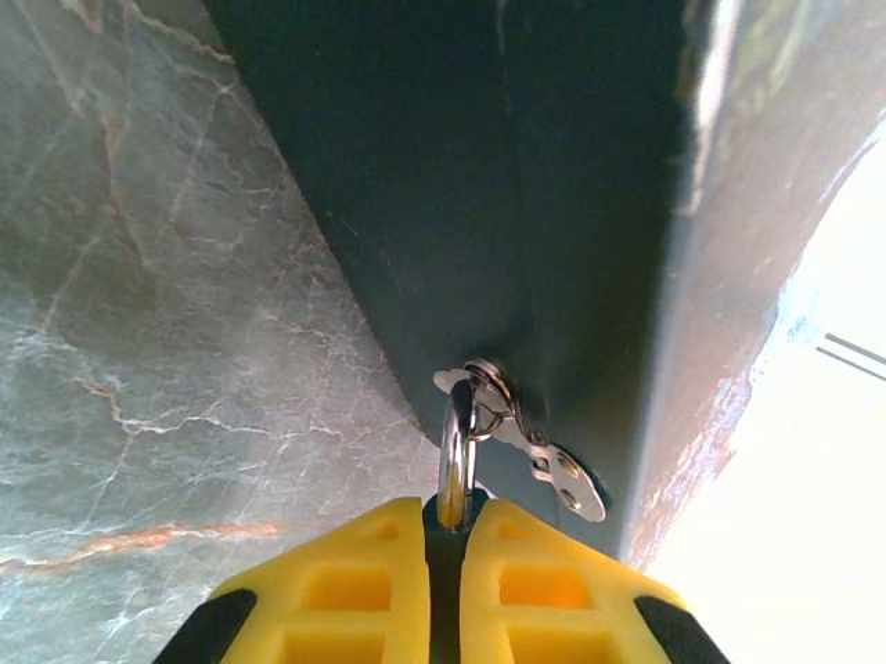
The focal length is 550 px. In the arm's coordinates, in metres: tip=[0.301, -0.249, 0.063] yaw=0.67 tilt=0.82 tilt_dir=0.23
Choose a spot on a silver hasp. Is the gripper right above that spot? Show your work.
Silver hasp: pixel (533, 450)
Going straight down, the gripper lands at: (279, 375)
Offset right in the picture ~ 0.024 m
Offset up in the picture ~ 0.001 m
Picture right, in the arm's axes = (cos(yaw), sin(yaw)) = (cos(0.67), sin(0.67)) = (0.784, 0.621)
Picture up, in the arm's axes = (-sin(yaw), cos(yaw)) = (-0.621, 0.784)
Move = offset right * picture right + offset up * picture up = 0.024 * (0.784, 0.621) + 0.001 * (-0.621, 0.784) = (0.018, 0.016) m
Goal = tip + move = (0.301, -0.249) + (0.018, 0.016) = (0.319, -0.233) m
Distance to move = sqrt(0.018**2 + 0.016**2) = 0.024 m
Lined up (within 0.02 m)? 0.024 >= 0.02, so no
